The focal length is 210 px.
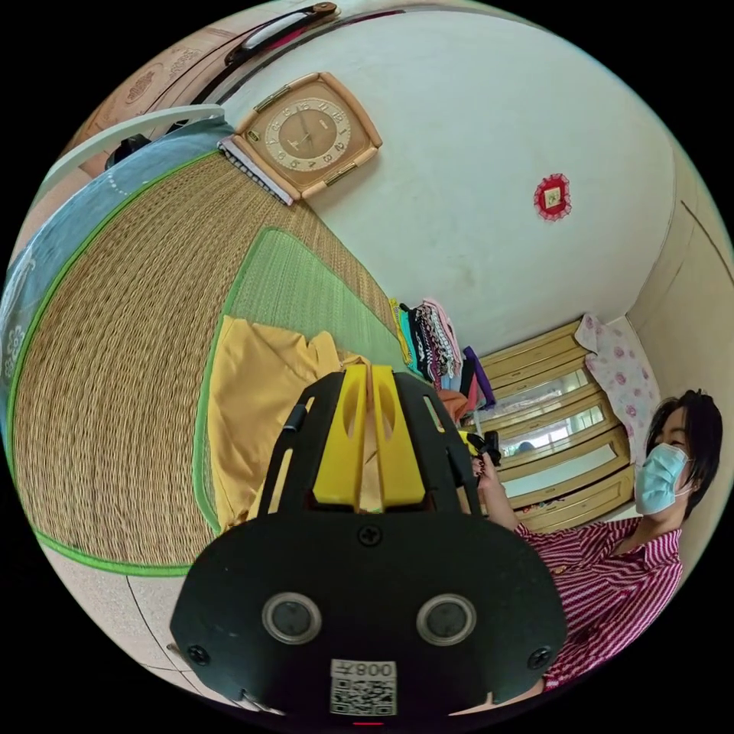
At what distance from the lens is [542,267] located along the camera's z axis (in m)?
1.350

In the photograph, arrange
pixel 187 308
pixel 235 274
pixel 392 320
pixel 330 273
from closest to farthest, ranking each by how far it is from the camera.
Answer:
pixel 187 308
pixel 235 274
pixel 330 273
pixel 392 320

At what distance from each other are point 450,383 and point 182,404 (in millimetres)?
2049

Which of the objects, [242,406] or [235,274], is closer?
[242,406]

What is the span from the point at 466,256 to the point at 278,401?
148.6 cm

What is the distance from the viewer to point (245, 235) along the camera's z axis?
0.489m

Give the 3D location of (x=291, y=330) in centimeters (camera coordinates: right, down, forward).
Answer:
(-22.6, -11.9, 57.7)

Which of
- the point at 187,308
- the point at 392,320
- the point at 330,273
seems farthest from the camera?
the point at 392,320

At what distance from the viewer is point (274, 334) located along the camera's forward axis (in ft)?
1.592

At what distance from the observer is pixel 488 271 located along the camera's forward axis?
140.5 cm

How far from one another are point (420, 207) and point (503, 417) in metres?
2.345

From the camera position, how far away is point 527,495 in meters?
1.759

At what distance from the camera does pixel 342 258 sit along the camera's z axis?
1.049 meters

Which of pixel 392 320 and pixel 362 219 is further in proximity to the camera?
pixel 392 320

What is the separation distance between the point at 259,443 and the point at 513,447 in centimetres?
265.3

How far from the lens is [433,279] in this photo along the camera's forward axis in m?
1.467

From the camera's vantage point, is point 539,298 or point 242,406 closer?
point 242,406

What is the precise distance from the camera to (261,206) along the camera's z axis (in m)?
0.575

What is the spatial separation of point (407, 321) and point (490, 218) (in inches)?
35.94

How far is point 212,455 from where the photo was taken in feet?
0.901

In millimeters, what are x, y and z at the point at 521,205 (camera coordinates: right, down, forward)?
(935, -1046, 889)

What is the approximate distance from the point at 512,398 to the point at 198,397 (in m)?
2.847

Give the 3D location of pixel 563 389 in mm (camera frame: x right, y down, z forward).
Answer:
(2317, 201, 1957)
